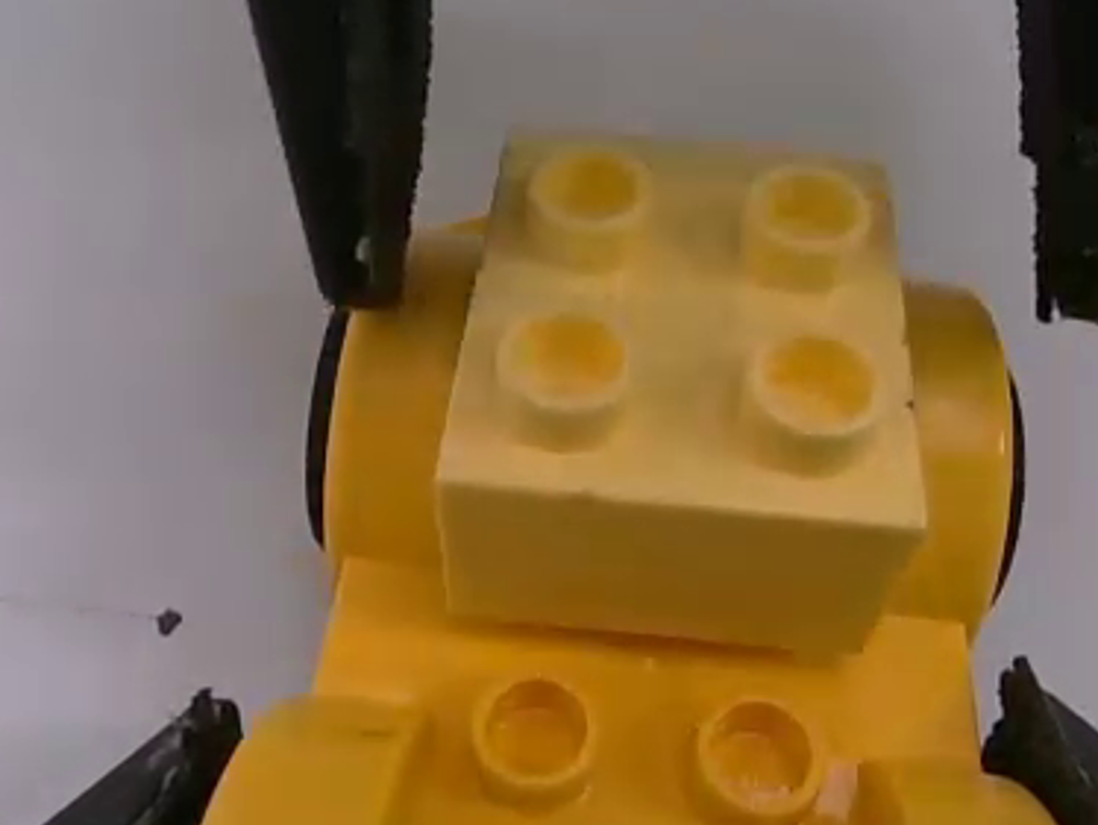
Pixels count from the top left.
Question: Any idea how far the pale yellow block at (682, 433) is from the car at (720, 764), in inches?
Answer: 1.0 inches

